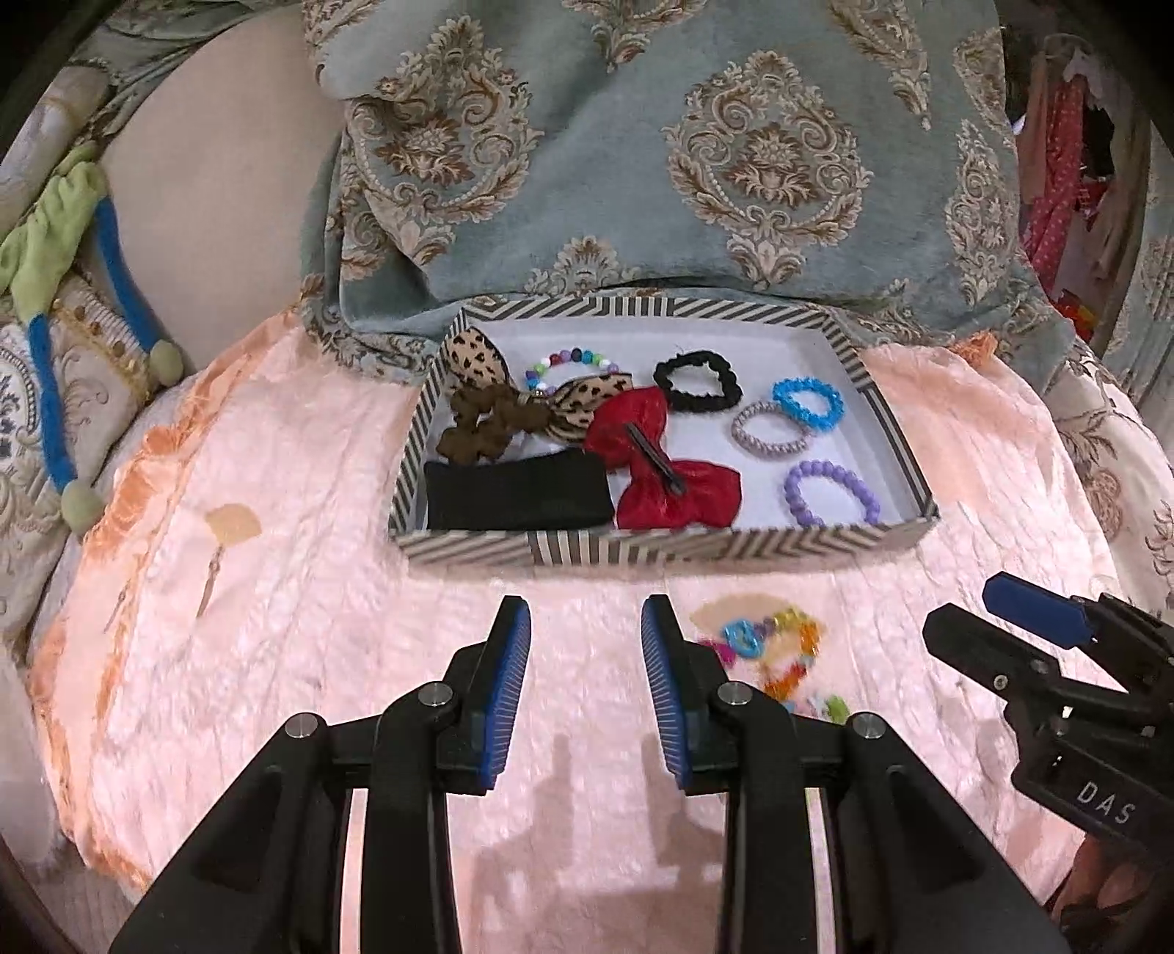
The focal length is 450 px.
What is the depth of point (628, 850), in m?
0.149
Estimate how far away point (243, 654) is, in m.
0.204
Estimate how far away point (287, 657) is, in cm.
18.7
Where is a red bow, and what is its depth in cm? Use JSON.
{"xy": [670, 494], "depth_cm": 25.7}
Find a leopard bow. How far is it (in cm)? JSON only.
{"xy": [475, 359], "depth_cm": 30.2}
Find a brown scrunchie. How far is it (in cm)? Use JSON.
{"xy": [475, 439], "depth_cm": 26.3}
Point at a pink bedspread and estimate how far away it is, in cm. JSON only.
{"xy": [617, 829], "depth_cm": 15.6}
